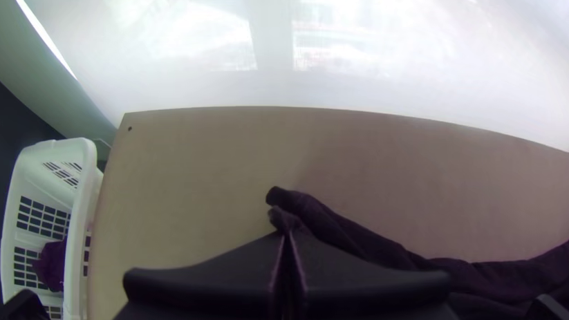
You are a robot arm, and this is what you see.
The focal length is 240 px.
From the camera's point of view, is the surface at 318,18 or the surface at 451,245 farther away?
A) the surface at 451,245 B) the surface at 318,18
B

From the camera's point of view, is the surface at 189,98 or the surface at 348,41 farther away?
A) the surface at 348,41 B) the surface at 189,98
B

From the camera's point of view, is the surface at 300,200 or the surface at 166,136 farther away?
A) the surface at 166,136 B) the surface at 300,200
A

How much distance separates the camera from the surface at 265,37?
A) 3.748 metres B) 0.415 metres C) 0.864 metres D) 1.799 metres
B

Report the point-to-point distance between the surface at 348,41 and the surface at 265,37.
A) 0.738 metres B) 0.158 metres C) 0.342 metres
B

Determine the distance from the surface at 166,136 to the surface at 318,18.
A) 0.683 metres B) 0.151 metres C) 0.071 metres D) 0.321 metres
D

